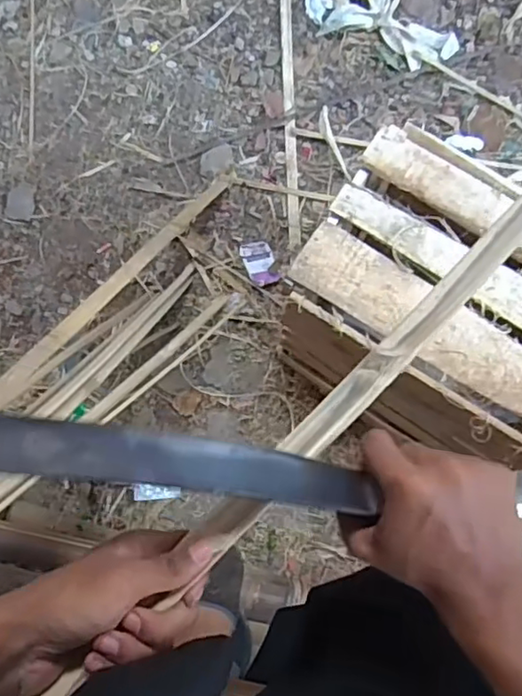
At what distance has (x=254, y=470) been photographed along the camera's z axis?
35.0 cm

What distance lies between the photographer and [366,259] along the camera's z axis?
851 mm

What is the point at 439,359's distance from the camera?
826 mm

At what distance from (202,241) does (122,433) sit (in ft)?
3.27

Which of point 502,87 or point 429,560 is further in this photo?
point 502,87

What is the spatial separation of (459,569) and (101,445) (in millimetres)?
212

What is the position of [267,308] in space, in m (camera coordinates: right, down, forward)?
(0.013, -0.082, 1.252)

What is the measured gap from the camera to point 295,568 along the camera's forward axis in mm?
1139

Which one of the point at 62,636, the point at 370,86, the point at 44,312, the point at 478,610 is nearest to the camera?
the point at 62,636

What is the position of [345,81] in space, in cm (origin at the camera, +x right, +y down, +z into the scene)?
(19.4, -61.5, 139.9)

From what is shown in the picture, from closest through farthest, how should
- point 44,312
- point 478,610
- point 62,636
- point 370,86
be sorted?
point 62,636, point 478,610, point 44,312, point 370,86

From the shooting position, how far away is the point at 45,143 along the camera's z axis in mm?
1334

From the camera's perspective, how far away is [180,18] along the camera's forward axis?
4.678 feet

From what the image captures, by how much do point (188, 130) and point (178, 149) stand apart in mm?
54

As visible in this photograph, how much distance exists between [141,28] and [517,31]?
2.915ft

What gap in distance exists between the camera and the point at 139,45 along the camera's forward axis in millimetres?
1398

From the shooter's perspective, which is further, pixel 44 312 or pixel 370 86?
pixel 370 86

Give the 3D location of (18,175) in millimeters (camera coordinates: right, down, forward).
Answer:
(-539, -384, 1307)

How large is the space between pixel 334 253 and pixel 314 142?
600 mm

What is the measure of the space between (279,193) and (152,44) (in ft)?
1.59

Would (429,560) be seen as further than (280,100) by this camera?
No

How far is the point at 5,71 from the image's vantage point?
137.3cm

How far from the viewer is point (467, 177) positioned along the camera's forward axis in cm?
87.7
